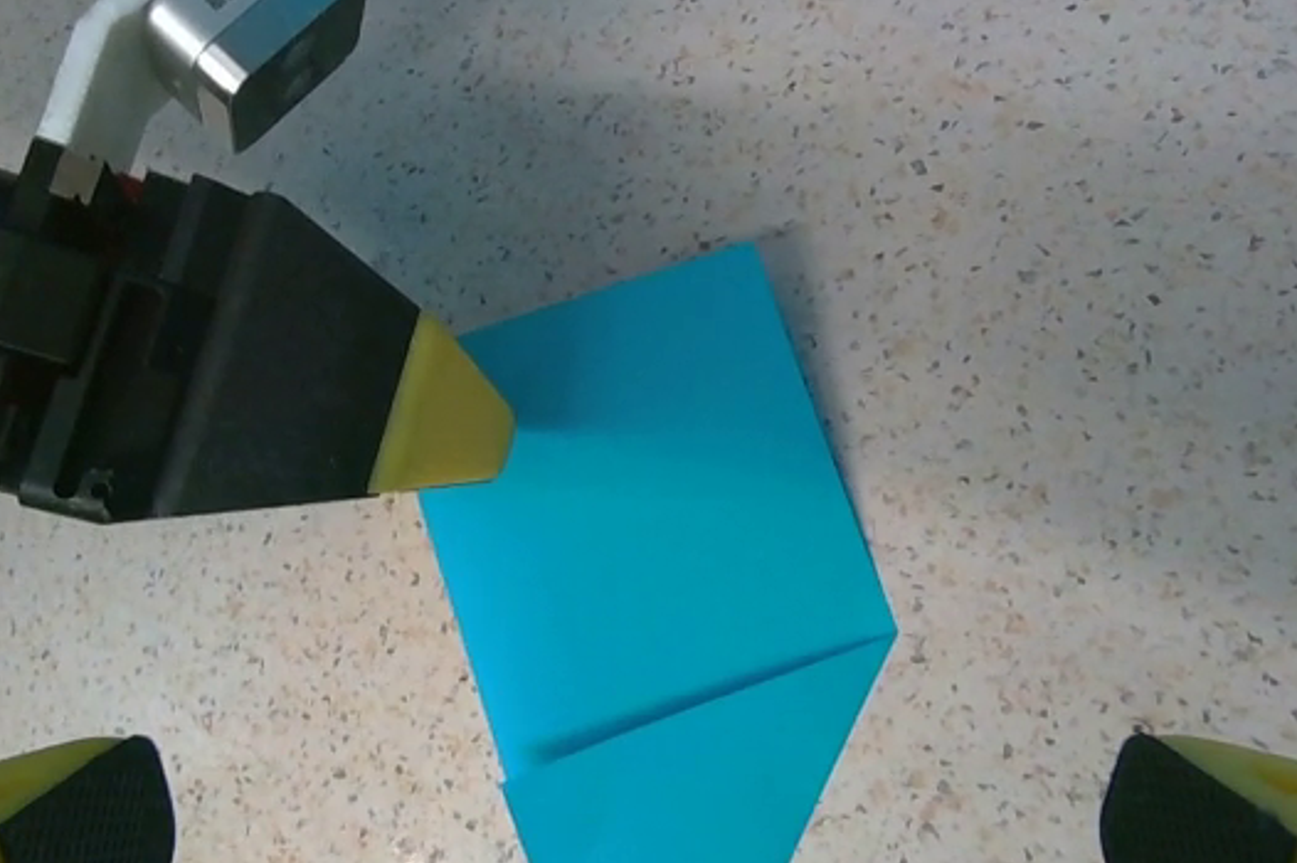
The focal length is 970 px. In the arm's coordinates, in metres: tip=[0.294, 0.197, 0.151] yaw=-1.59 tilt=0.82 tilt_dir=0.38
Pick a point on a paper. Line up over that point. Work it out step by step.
Paper: pixel (662, 585)
Going straight down, the gripper lands at: (879, 740)
Offset right in the picture ≈ -0.052 m
Offset up in the picture ≈ 0.038 m
Picture right, in the arm's axes = (cos(yaw), sin(yaw)) = (cos(-1.59), sin(-1.59)) = (-0.019, -1.000)
Picture up, in the arm's axes = (-sin(yaw), cos(yaw)) = (1.000, -0.019)
Move = offset right · picture right + offset up · picture up = -0.052 · (-0.019, -1.000) + 0.038 · (1.000, -0.019) = (0.039, 0.051) m
Target = tip + move = (0.294, 0.197) + (0.039, 0.051) = (0.333, 0.248) m
Length of the move = √(0.039² + 0.051²) = 0.064 m
Lined up before moving (within 0.02 m)? 0.064 ≥ 0.02, so no
